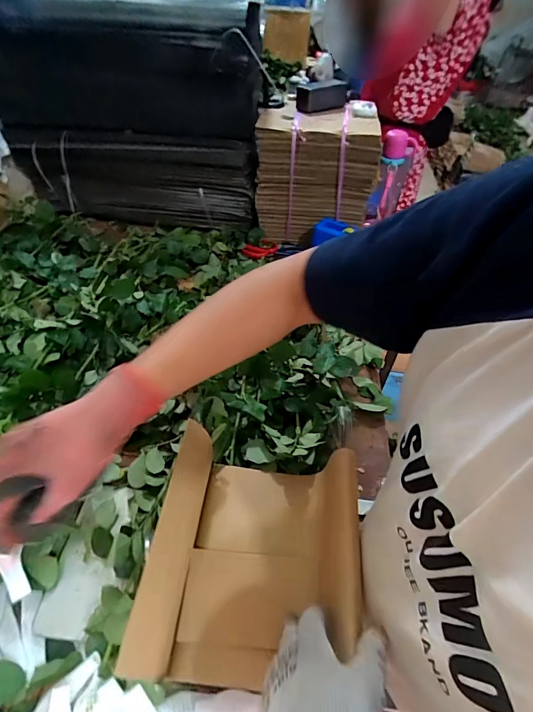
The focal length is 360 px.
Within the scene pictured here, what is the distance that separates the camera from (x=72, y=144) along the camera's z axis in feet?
2.908

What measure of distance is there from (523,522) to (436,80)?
5.377ft

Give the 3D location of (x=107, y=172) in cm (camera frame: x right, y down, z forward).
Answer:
(-41.7, -48.0, 95.3)

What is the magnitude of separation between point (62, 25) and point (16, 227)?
0.443 meters

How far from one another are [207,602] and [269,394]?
28.3 centimetres

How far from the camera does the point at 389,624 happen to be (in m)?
0.292

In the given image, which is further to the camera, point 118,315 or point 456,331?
point 118,315

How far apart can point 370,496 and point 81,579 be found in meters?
0.406

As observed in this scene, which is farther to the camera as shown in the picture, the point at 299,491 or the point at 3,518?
the point at 299,491

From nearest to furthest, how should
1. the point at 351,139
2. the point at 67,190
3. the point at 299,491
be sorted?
the point at 299,491, the point at 351,139, the point at 67,190

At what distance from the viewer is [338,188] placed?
0.918 metres

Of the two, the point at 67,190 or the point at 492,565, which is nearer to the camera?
the point at 492,565

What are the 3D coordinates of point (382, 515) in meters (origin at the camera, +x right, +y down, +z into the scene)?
(0.101, 0.140, 0.319)

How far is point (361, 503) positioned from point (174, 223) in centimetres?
91.3

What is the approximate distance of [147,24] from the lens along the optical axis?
2.399 ft

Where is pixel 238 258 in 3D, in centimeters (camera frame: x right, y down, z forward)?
(-7.4, -25.9, 97.1)

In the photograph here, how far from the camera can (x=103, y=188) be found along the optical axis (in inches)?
39.38

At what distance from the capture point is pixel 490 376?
208 millimetres

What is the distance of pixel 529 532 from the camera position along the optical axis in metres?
0.176

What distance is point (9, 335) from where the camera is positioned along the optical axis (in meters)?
0.680

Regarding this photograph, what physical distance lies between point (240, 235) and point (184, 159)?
238 millimetres

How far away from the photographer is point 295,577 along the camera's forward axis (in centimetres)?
39.3

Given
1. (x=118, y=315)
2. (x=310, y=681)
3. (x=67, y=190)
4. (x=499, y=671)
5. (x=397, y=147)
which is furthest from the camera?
(x=67, y=190)
